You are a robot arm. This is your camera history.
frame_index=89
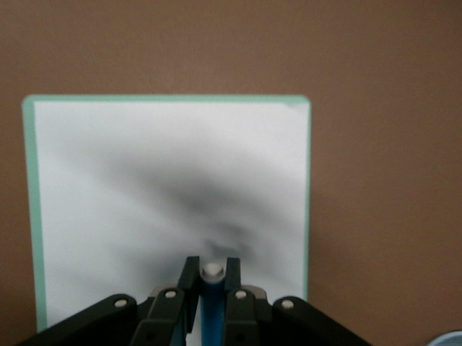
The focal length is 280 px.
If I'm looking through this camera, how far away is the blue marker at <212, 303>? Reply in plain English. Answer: The blue marker at <212, 303> sits about 6.0 inches away.
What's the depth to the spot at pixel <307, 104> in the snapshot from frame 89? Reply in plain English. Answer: It's 8.6 inches away.
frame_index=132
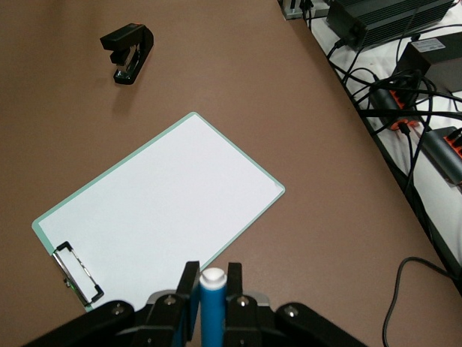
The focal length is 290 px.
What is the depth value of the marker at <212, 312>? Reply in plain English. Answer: 6.0 inches from the camera.
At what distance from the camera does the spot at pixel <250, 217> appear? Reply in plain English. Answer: I'd say 16.6 inches.
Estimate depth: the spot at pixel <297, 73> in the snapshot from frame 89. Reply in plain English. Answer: Looks like 8.6 inches.
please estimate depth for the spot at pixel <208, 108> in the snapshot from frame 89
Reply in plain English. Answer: Approximately 8.5 inches.
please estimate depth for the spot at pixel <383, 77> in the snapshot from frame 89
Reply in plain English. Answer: Around 8.7 inches.
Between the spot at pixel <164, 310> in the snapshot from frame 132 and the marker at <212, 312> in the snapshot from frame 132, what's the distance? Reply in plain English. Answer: They're about 1.9 inches apart.
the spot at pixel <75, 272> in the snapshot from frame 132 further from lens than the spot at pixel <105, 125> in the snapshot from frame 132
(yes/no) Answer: No.
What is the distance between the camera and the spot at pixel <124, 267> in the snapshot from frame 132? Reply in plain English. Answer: Around 15.2 inches.
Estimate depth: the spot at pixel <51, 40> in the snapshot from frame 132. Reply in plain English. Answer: 25.1 inches or so.
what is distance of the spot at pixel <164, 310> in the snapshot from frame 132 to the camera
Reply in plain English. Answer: Close to 4.4 inches.
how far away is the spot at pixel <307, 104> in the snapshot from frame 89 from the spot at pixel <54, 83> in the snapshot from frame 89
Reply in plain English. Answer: It's about 7.7 inches.
